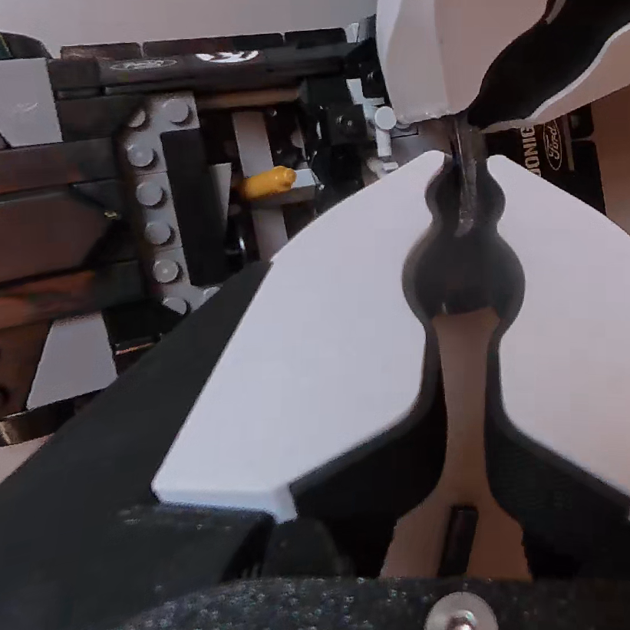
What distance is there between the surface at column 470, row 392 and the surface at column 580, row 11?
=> Approx. 0.119 metres.
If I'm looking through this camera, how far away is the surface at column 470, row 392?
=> Approx. 0.187 metres.
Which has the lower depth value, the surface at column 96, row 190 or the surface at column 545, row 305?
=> The surface at column 545, row 305.
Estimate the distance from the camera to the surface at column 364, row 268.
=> Approx. 0.094 metres.
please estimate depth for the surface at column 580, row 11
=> Approx. 0.097 metres.
